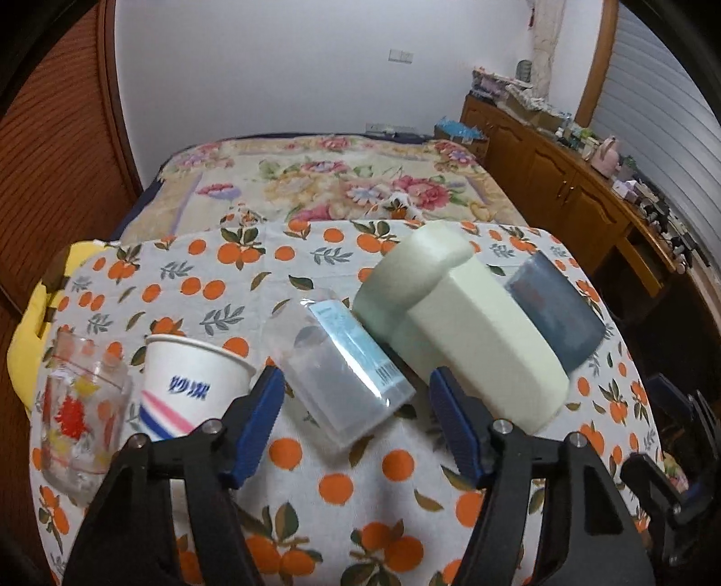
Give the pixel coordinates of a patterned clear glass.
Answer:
(81, 406)

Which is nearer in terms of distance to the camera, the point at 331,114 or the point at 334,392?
the point at 334,392

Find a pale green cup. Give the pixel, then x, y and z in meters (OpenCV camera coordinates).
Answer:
[469,334], at (0.057, 0.018, 0.133)

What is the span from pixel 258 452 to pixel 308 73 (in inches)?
78.35

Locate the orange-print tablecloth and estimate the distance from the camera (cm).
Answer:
(343,487), 13.8 cm

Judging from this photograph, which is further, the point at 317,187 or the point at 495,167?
the point at 495,167

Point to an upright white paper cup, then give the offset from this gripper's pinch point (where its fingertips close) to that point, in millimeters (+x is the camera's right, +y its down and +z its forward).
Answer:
(189, 392), offset (-77, 8, -26)

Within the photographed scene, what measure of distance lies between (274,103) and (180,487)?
2014 millimetres

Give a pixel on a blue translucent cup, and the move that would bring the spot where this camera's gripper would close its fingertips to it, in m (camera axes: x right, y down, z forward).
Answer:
[557,311], offset (0.159, -0.024, 0.050)

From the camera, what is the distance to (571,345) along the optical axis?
172 millimetres

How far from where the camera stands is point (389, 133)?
1797 millimetres

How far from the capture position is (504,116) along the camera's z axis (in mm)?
1317

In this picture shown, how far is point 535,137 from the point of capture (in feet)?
3.756

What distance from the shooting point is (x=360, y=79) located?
1.440m

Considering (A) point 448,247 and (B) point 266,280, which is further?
(B) point 266,280

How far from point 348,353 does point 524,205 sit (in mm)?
1685

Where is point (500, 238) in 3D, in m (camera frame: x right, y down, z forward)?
(0.180, -0.076, 0.313)

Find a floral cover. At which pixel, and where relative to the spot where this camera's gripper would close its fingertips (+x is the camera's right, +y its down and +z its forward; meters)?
[325, 180], offset (-0.107, -0.413, 0.699)

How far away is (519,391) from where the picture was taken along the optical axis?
0.400 ft

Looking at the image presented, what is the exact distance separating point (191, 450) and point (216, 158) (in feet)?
3.616

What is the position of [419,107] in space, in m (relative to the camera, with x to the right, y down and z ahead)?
(0.459, -1.437, 1.678)

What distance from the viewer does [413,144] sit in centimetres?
115.6

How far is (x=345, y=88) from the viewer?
58.35 inches
